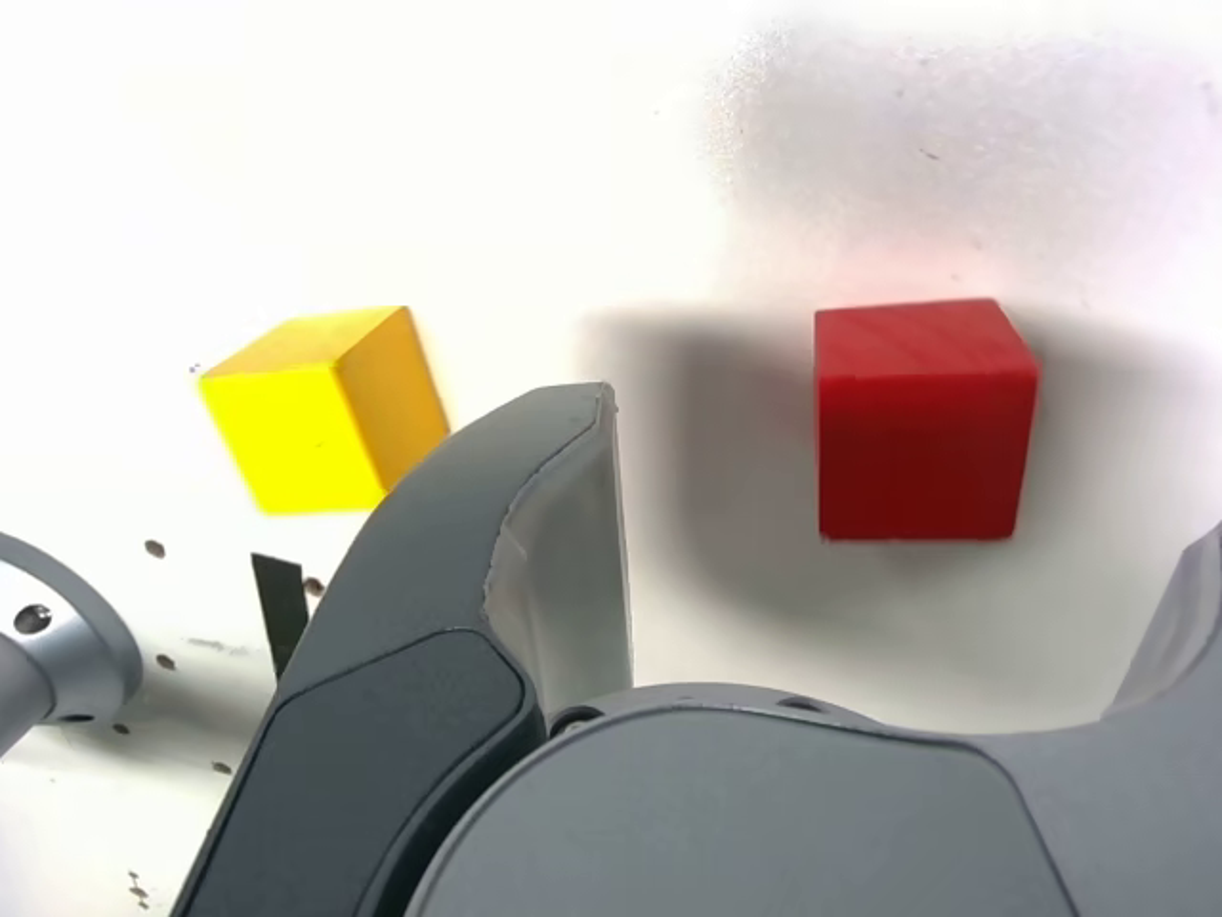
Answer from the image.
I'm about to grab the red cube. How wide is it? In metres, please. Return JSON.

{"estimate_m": 0.040}

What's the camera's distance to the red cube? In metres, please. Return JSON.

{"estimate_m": 0.144}

